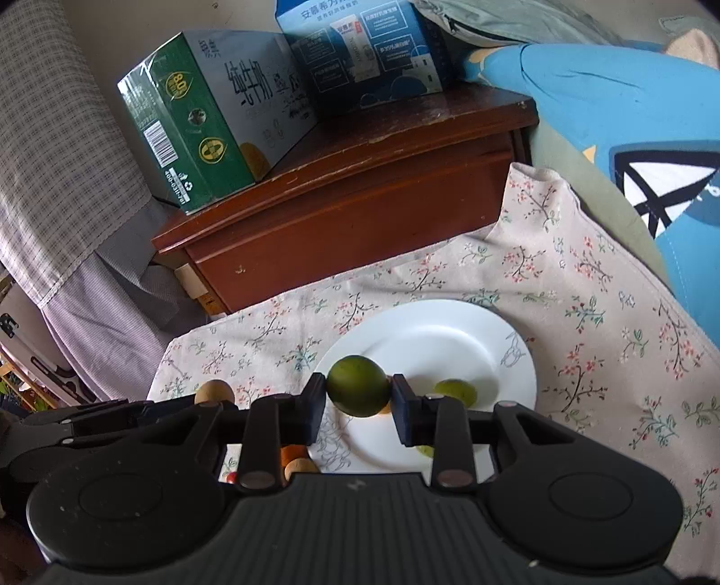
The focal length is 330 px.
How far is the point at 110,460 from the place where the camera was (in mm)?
52

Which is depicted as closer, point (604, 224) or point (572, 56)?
point (572, 56)

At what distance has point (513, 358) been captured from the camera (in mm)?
256

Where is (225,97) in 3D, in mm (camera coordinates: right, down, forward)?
(-140, -220, 291)

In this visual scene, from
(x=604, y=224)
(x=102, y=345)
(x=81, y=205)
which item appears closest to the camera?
(x=604, y=224)

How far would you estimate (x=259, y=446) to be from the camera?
6.9cm

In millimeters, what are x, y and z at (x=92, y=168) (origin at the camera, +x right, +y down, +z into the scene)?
(-508, -260, 460)

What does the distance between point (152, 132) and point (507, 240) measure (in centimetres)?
43.9

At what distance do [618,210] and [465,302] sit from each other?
173 mm

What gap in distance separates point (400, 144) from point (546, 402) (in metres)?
0.273

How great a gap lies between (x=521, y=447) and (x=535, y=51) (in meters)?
0.352

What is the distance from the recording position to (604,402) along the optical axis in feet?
0.661

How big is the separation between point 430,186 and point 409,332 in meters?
0.164

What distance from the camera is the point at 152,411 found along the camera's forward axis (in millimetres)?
191

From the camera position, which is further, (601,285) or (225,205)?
(225,205)

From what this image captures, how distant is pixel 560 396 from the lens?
8.85 inches

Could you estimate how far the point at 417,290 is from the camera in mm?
377

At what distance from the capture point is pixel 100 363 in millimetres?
562

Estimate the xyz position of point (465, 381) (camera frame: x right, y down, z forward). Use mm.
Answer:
(93, 66, 268)

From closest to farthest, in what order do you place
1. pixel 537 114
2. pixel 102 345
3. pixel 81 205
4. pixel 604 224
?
pixel 604 224
pixel 537 114
pixel 81 205
pixel 102 345

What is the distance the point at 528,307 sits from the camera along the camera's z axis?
29.2 centimetres

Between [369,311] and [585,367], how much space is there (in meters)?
0.234
